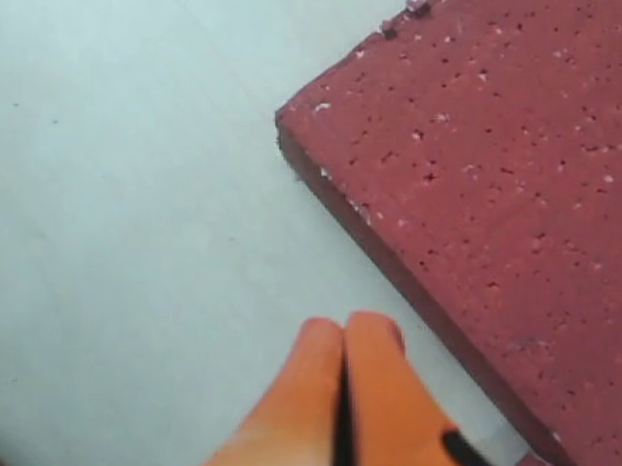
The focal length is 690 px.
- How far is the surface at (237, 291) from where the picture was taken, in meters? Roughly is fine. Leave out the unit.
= 0.22
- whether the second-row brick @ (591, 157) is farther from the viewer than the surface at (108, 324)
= No.
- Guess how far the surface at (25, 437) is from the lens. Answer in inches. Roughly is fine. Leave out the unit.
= 9
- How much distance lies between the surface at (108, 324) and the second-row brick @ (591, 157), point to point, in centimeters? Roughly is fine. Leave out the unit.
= 15
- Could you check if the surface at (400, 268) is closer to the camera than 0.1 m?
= No.
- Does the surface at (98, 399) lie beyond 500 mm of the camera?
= No.
